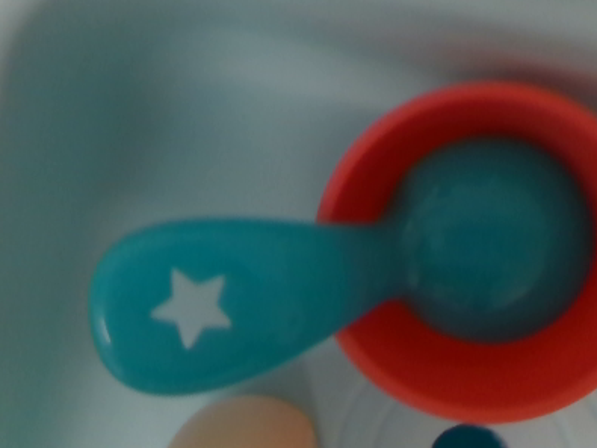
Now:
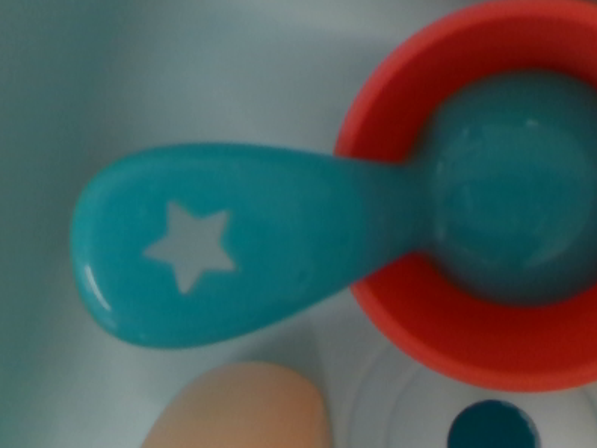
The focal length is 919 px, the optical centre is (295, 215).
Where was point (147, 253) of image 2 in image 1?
[154, 314]
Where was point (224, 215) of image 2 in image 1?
[221, 280]
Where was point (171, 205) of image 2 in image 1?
[175, 273]
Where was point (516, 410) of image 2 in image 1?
[489, 433]
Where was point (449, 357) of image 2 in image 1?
[421, 394]
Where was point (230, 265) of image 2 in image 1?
[227, 322]
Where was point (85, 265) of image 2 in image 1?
[102, 326]
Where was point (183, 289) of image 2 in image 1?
[186, 344]
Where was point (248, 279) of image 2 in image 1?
[242, 334]
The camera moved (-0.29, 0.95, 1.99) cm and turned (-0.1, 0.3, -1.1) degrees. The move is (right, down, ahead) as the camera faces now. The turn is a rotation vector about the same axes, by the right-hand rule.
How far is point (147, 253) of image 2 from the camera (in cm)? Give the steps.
Match in image 1: (154, 314)
Lens distortion: small
Corrected for the turn = (154, 314) rotated by (0.1, -0.3, 1.1) degrees = (147, 310)
Disparity in y = 310 - 253 = 57 px
Pixels from centre = 310 - 215 = 95 px
Depth = (focal length * move down - pixels from centre * move ahead) / disparity = (919 * 0.95 - 95 * 1.99) / 57 = (873.05 - 189.05) / 57 = 684 / 57 = 12.0 cm
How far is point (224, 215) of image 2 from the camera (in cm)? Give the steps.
Match in image 1: (221, 280)
Lens distortion: small
Corrected for the turn = (221, 280) rotated by (0.1, -0.3, 1.1) degrees = (215, 277)
Disparity in y = 277 - 215 = 62 px
Pixels from centre = 277 - 215 = 62 px
Depth = (focal length * move down - pixels from centre * move ahead) / disparity = (919 * 0.95 - 62 * 1.99) / 62 = (873.05 - 123.38) / 62 = 749.67 / 62 = 12.1 cm
